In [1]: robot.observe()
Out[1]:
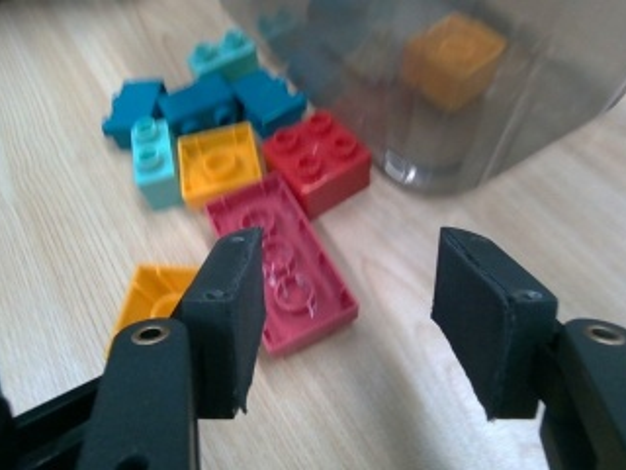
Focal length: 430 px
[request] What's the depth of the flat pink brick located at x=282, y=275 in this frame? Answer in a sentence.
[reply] By my estimate, the flat pink brick located at x=282, y=275 is 14.5 centimetres from the camera.
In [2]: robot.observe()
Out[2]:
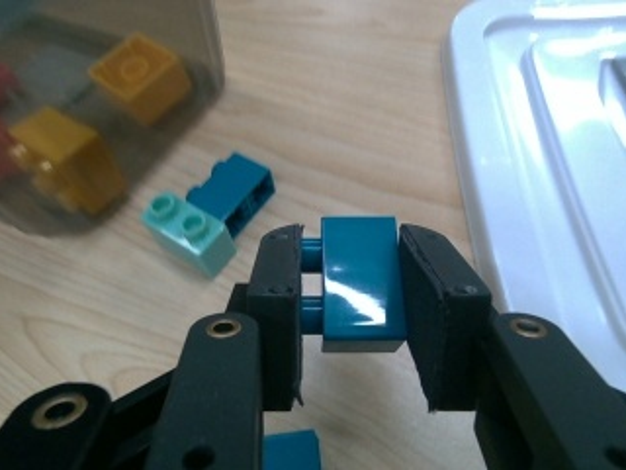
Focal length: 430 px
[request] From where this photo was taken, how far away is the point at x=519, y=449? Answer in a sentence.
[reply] Looking through the camera, the point at x=519, y=449 is about 6.2 centimetres away.
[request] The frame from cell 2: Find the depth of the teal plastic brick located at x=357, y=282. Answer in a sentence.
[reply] The camera sees the teal plastic brick located at x=357, y=282 at a depth of 9.3 centimetres.
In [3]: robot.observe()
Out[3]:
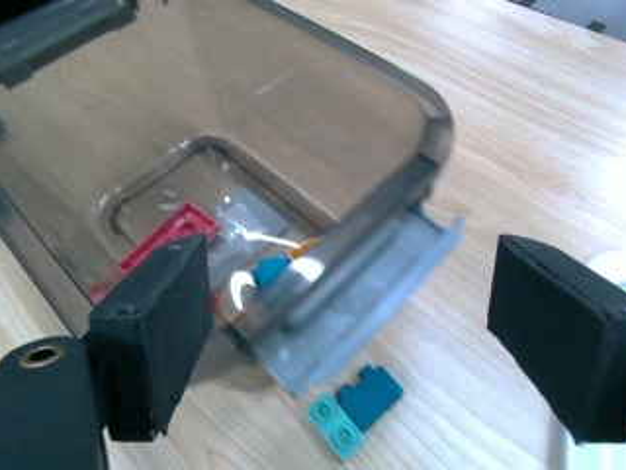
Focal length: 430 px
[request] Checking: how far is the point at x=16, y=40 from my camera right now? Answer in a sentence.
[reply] From the viewpoint of this photo, the point at x=16, y=40 is 24.4 centimetres away.
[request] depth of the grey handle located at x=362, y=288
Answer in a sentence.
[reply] Relative to the camera, the grey handle located at x=362, y=288 sits at a depth of 16.0 centimetres.
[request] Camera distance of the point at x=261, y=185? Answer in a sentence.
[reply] From the viewpoint of this photo, the point at x=261, y=185 is 32.2 centimetres away.
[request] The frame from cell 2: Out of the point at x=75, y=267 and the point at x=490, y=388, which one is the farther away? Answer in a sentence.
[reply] Of the pair the point at x=75, y=267 and the point at x=490, y=388, the one farther out is the point at x=75, y=267.
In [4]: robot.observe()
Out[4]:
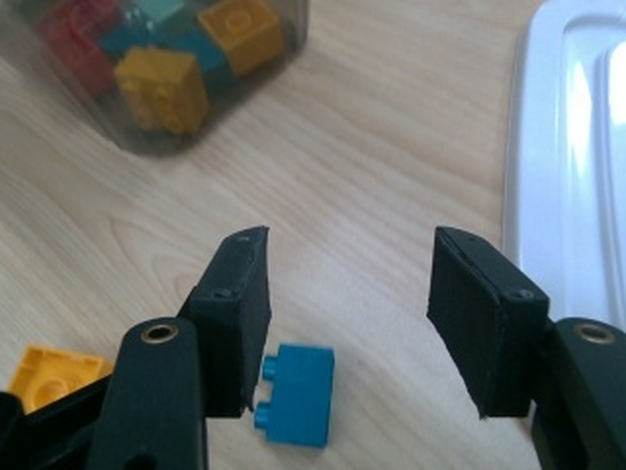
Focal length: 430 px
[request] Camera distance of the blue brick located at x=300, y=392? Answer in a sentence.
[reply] From the viewpoint of this photo, the blue brick located at x=300, y=392 is 14.0 centimetres away.
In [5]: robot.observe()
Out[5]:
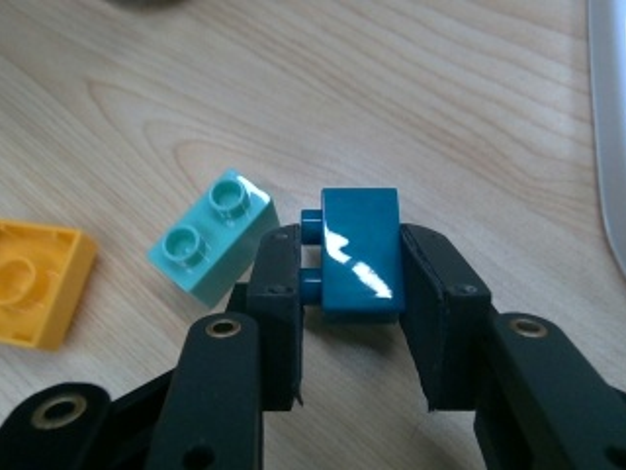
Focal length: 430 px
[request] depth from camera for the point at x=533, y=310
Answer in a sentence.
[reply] The z-distance from the camera to the point at x=533, y=310 is 11.1 centimetres.
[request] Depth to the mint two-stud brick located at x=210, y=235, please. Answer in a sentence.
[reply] Along the camera's viewing axis, the mint two-stud brick located at x=210, y=235 is 10.5 centimetres out.
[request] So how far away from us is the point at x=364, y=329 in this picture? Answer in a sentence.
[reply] In camera coordinates, the point at x=364, y=329 has a depth of 11.2 centimetres.
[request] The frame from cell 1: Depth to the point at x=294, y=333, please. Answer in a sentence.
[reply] The camera depth at the point at x=294, y=333 is 13.4 centimetres.
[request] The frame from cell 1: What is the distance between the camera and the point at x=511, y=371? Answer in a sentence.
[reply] The distance between the lens and the point at x=511, y=371 is 7.2 centimetres.
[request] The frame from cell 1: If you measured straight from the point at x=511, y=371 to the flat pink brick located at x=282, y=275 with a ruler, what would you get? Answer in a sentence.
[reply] In the real scene, the point at x=511, y=371 and the flat pink brick located at x=282, y=275 are separated by 8.6 centimetres, point to point.
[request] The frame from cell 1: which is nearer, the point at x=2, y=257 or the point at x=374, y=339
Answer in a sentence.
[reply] Of the point at x=2, y=257 and the point at x=374, y=339, the camera is closer to the point at x=374, y=339.
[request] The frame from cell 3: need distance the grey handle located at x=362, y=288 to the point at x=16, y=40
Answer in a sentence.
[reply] The 3D distance between the grey handle located at x=362, y=288 and the point at x=16, y=40 comes to 24.5 centimetres.
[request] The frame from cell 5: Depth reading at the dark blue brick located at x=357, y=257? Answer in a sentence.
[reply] The camera sees the dark blue brick located at x=357, y=257 at a depth of 9.0 centimetres.
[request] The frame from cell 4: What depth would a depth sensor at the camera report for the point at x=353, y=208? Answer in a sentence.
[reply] The point at x=353, y=208 lies at roughly 18.9 centimetres from the camera.
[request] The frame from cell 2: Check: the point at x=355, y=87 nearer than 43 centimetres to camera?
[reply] Yes
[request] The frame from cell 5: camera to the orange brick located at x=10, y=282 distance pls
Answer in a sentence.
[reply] The image puts the orange brick located at x=10, y=282 at a depth of 11.5 centimetres.
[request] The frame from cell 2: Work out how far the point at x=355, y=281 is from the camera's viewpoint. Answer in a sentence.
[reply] The z-distance from the camera to the point at x=355, y=281 is 9.3 centimetres.
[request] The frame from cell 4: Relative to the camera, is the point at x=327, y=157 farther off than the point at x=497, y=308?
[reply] Yes
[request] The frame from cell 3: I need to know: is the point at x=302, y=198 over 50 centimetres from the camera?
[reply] No
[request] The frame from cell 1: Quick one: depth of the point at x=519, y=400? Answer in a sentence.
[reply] The distance from the camera to the point at x=519, y=400 is 7.4 centimetres.
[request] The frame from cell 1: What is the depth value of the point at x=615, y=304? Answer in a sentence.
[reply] The estimated depth of the point at x=615, y=304 from the camera is 14.1 centimetres.
